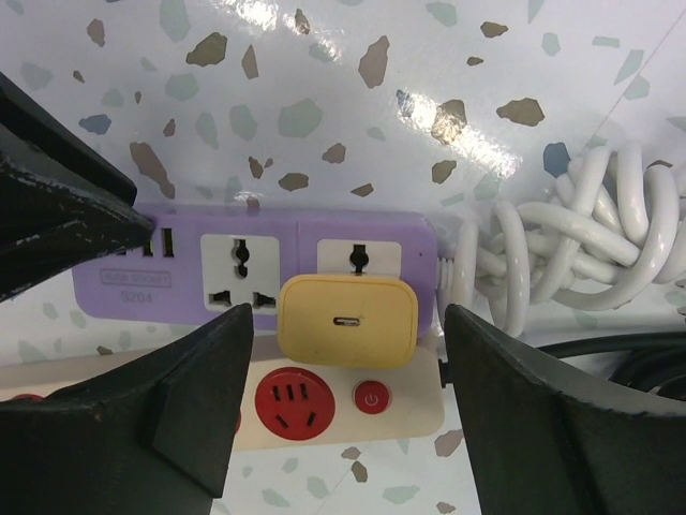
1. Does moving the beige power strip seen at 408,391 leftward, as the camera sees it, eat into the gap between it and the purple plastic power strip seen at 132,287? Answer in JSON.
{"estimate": "yes"}
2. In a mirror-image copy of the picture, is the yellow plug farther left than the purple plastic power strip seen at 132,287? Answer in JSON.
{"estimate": "yes"}
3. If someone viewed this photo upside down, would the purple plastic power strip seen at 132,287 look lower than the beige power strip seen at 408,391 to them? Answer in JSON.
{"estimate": "yes"}
